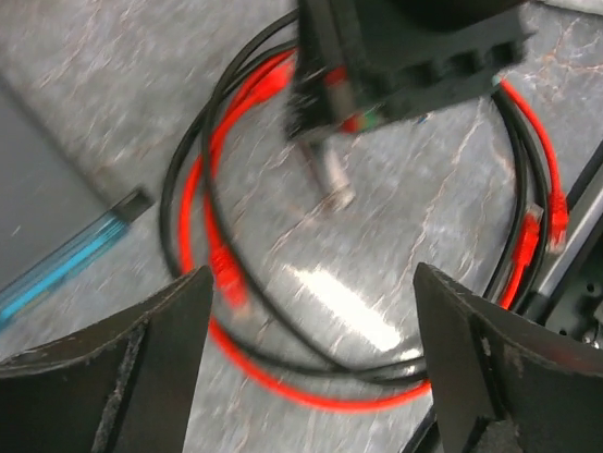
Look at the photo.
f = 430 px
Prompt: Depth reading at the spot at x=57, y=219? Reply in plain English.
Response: 212 millimetres, roughly.

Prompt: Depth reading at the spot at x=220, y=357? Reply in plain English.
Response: 255 millimetres, roughly.

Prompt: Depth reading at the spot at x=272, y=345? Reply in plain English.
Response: 260 millimetres, roughly.

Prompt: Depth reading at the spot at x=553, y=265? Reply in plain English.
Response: 297 millimetres, roughly.

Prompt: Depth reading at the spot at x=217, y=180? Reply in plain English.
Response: 272 millimetres, roughly.

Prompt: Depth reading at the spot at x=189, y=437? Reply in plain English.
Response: 245 millimetres, roughly.

